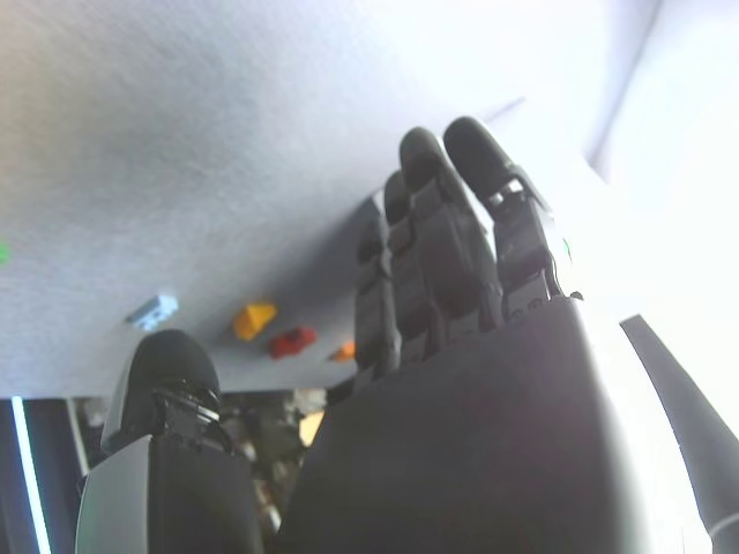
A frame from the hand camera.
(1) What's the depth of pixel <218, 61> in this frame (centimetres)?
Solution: Approximately 16.4 cm.
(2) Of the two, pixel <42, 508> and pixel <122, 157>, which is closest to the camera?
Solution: That would be pixel <122, 157>.
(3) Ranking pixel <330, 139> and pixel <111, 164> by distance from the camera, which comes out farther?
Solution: Pixel <330, 139> is further away.
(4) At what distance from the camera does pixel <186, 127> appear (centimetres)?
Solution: Depth: 18.3 cm.
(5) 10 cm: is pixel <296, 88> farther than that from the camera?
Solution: Yes
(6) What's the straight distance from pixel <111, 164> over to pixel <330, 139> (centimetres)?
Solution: Straight line: 11.5 cm.
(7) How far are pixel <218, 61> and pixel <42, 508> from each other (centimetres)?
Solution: roughly 61.1 cm
